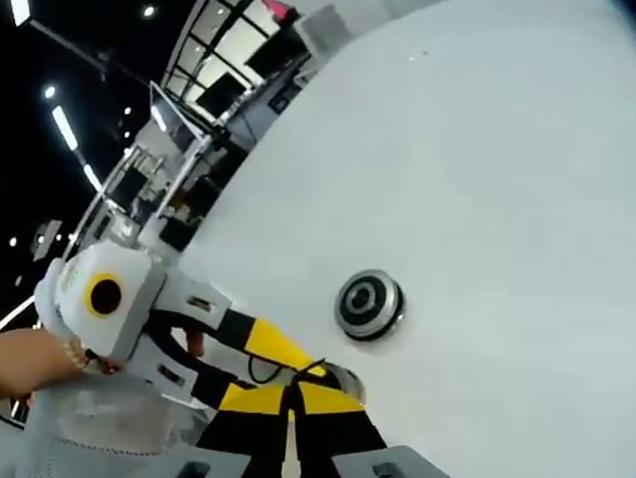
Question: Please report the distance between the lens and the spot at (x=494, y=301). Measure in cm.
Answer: 11.4 cm.

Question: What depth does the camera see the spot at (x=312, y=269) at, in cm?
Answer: 22.7 cm.

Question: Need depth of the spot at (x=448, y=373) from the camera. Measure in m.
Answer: 0.109 m.

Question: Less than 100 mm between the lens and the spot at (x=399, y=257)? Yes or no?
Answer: No.

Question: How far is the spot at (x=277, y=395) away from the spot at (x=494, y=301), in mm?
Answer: 115 mm.

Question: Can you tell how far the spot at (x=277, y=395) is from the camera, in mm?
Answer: 82 mm.

